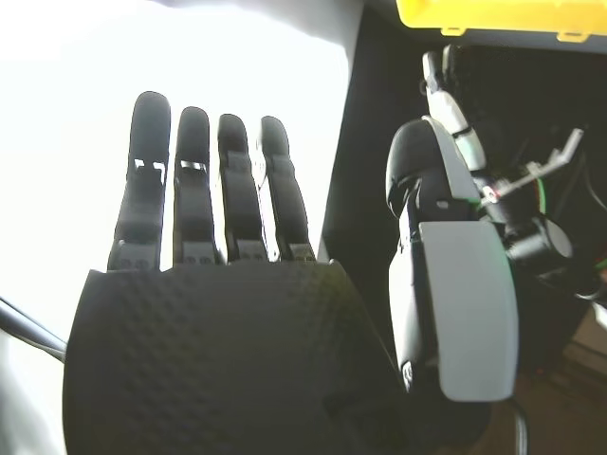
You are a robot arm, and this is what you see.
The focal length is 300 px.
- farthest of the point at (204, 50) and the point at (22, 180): point at (204, 50)
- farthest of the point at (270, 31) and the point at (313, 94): point at (313, 94)
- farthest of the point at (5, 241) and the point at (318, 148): point at (318, 148)
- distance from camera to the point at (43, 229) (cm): 31.6
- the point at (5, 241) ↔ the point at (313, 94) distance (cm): 48.4
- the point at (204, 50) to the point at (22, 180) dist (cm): 26.2
